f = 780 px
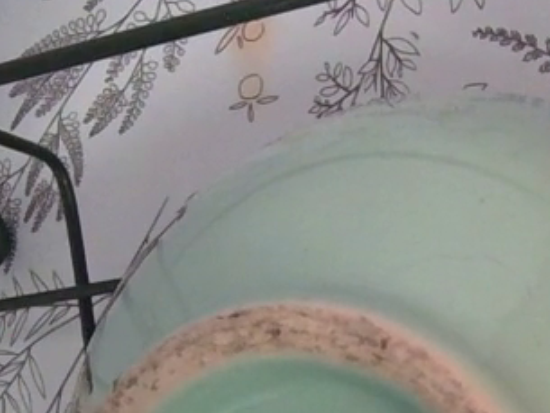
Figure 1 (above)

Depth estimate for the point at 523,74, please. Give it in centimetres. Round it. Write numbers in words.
Fifteen centimetres.
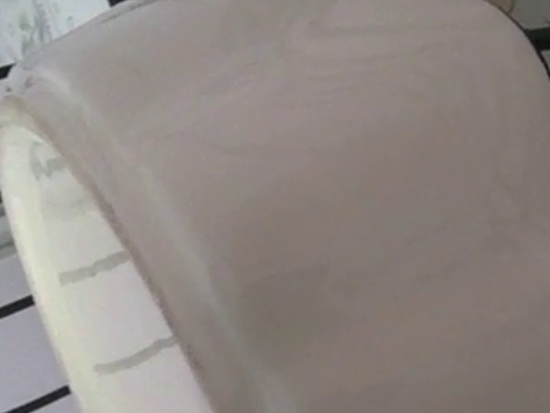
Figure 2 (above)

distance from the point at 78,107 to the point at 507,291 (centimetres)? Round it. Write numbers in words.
Five centimetres.
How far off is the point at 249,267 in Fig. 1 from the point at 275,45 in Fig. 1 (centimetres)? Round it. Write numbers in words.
Nine centimetres.
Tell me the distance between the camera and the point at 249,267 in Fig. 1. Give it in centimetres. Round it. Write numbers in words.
Nine centimetres.
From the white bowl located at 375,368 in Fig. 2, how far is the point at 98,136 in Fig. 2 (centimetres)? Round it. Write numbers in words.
Three centimetres.
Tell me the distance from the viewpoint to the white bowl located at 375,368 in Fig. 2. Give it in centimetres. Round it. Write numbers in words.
Seven centimetres.
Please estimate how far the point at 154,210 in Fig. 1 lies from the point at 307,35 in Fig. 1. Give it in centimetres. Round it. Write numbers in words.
Five centimetres.
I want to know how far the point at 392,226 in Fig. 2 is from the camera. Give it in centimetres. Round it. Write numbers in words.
Seven centimetres.
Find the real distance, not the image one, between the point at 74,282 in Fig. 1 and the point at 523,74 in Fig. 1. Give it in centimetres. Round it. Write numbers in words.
Eleven centimetres.
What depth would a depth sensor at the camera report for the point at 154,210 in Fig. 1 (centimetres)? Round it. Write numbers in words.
Eighteen centimetres.
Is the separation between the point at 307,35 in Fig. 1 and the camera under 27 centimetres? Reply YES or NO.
YES.
